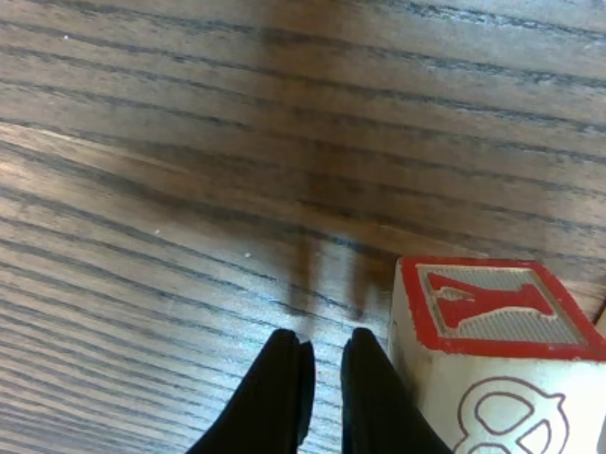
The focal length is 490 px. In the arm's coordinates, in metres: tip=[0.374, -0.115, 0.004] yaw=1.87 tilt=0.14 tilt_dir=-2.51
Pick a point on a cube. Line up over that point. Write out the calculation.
Cube: pixel (504, 361)
Where the gripper would land: (308, 323)
Gap right in the picture ≈ 0.030 m
Gap up in the picture ≈ 0.016 m, after correcting for the viewing angle (in raw pixels, the point is below the landing spot)
Picture right, in the arm's axes = (cos(yaw), sin(yaw)) = (cos(1.87), sin(1.87)) = (-0.295, 0.956)
Picture up, in the arm's axes = (-sin(yaw), cos(yaw)) = (-0.956, -0.295)
Move = gap right · picture right + gap up · picture up = 0.030 · (-0.295, 0.956) + 0.016 · (-0.956, -0.295) = (-0.024, 0.024) m
New position = tip + move = (0.374, -0.115) + (-0.024, 0.024) = (0.350, -0.091) m
Length of the move = √((-0.024)² + 0.024²) = 0.034 m
Lined up already (within 0.02 m)? 0.034 ≥ 0.02, so no
